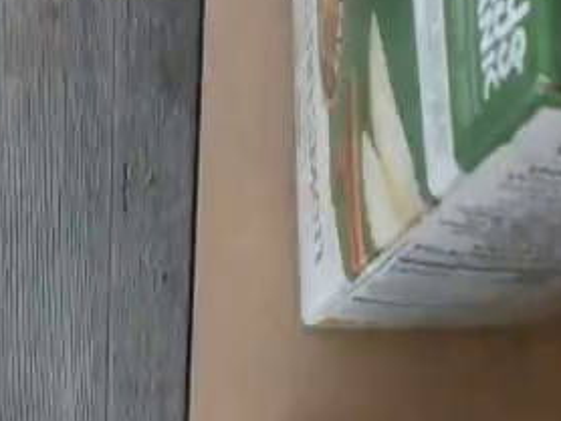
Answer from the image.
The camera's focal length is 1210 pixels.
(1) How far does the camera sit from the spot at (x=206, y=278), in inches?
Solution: 13.2 in.
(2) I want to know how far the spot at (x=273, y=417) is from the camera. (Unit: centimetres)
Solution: Its depth is about 32.6 cm.
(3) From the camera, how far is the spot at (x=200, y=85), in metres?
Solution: Maybe 0.350 m.
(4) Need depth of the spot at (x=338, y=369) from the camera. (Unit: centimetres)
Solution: Looks like 33.0 cm.
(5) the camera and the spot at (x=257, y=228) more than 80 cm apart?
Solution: no
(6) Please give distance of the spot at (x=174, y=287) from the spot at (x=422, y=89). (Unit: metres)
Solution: Approximately 0.238 m.
